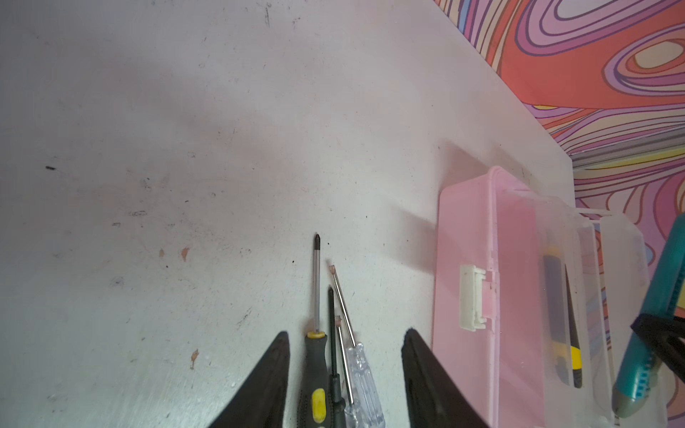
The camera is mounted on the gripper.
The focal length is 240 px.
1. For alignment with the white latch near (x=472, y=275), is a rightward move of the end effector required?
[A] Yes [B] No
A
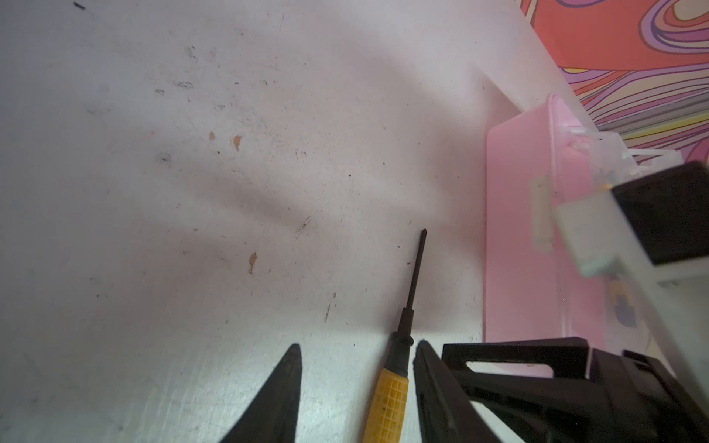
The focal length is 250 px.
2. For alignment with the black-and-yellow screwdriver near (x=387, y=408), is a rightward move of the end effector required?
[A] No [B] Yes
B
